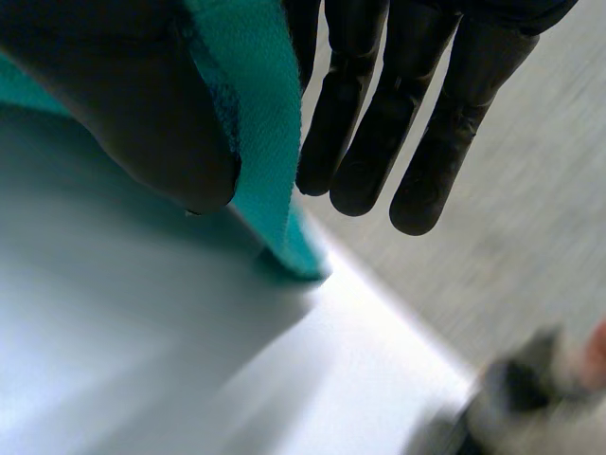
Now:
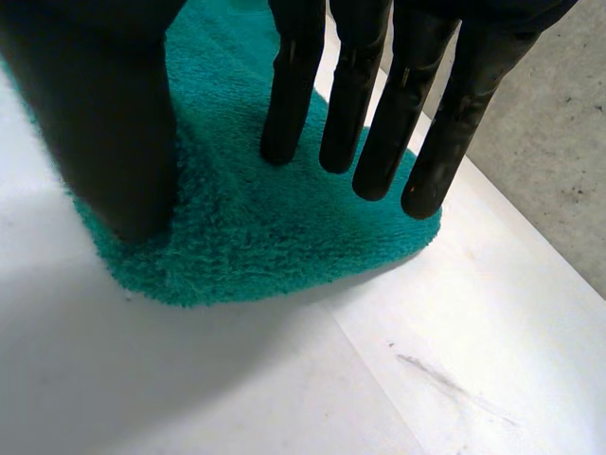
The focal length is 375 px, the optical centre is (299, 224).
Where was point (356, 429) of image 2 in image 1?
out of view
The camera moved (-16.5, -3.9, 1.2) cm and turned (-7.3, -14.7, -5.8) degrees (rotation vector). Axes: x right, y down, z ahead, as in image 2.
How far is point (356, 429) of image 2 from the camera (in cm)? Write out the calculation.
Same point in image 1: out of view, so can't triangulate
Estimated depth ≈ 13.1 cm
